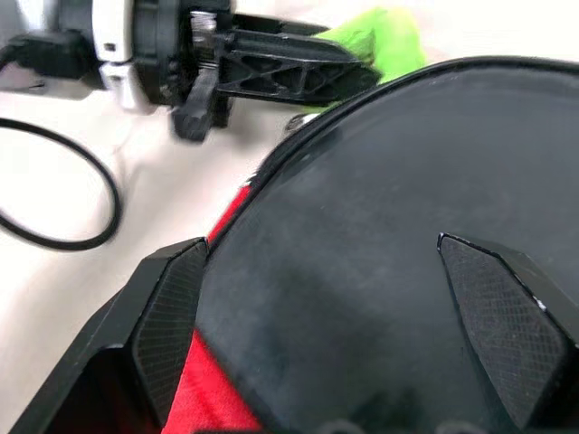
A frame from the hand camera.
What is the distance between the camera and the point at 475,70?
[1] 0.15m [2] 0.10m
1
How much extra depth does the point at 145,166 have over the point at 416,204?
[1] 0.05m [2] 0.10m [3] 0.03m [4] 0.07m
2
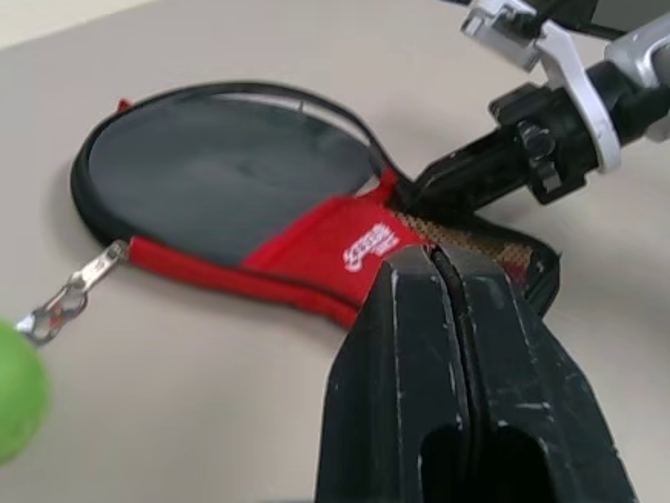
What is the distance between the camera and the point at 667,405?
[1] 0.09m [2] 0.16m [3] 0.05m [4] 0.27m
4
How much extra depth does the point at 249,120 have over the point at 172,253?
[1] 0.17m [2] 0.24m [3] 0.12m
3
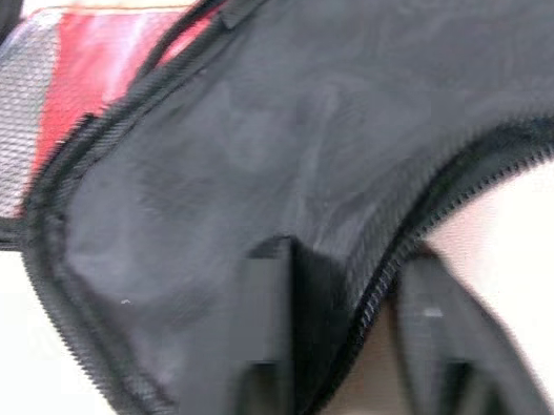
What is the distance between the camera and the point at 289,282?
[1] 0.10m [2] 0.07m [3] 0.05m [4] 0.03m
2
